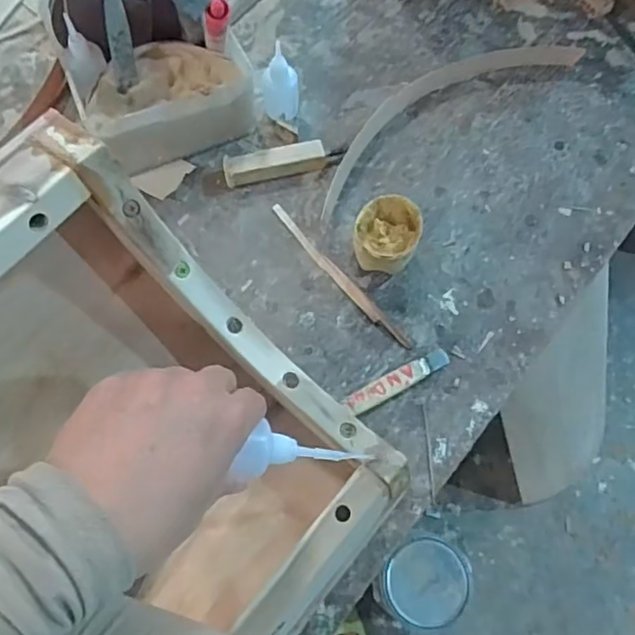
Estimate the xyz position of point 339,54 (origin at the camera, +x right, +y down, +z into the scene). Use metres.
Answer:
(0.023, -0.281, 0.637)

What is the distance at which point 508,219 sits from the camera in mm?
566

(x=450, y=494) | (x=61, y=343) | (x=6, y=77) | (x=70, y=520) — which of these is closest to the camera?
(x=70, y=520)

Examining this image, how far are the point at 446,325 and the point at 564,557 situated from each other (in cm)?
95.6

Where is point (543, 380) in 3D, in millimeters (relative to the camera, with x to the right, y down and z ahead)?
(351, 98, 923)

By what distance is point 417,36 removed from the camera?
645mm

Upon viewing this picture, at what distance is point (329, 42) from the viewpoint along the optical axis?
0.643 metres

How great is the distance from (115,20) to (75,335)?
0.992 feet

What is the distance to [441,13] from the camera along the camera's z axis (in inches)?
25.86

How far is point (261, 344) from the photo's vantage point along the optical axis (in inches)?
14.81

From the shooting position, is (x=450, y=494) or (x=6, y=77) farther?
(x=450, y=494)

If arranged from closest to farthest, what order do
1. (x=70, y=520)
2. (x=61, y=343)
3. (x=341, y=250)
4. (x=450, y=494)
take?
1. (x=70, y=520)
2. (x=61, y=343)
3. (x=341, y=250)
4. (x=450, y=494)

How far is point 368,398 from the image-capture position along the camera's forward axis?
49.5cm

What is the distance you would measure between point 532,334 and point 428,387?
10.6cm

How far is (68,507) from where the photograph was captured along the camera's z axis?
8.14 inches

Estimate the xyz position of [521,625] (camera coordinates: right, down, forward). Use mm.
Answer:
(410, 618, 1194)

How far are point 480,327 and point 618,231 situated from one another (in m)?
0.168

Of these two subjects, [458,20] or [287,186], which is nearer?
[287,186]

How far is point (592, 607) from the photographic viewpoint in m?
1.204

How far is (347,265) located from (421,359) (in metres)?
0.109

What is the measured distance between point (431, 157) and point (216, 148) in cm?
21.3

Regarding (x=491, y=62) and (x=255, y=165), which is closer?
(x=255, y=165)

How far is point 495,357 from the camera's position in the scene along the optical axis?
51.5 centimetres
